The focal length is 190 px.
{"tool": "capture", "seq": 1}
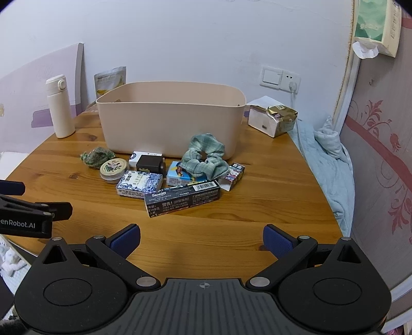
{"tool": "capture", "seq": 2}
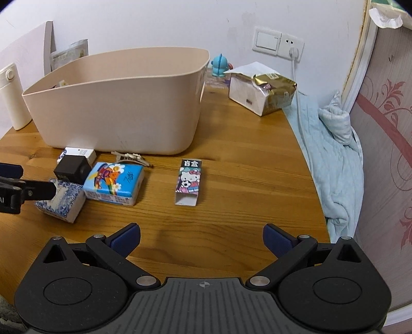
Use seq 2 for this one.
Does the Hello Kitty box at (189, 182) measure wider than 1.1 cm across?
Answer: yes
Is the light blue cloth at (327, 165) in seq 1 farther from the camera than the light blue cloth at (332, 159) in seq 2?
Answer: yes
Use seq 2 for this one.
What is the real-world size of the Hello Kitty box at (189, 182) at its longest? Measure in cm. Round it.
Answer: around 5 cm
